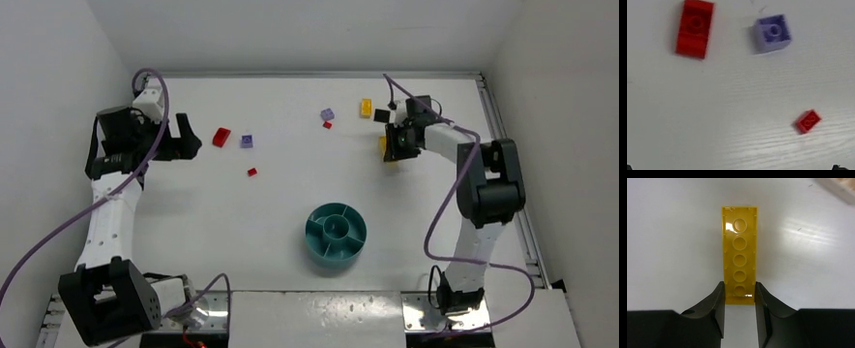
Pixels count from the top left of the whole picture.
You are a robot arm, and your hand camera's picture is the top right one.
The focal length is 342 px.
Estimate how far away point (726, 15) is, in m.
0.37
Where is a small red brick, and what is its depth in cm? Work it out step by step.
Pixel: (807, 121)
Opposite edges: (797, 131), (816, 112)
Apparent span = sqrt((816 - 797)^2 + (131 - 112)^2) = 27 px
True span: about 2.9 cm
Distance from the camera = focal length * true span / apparent span = 342 * 2.9 / 27 = 36.7 cm
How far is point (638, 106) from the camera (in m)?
0.34
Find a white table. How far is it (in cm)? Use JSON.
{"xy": [760, 152], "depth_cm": 36.1}
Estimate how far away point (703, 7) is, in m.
0.35
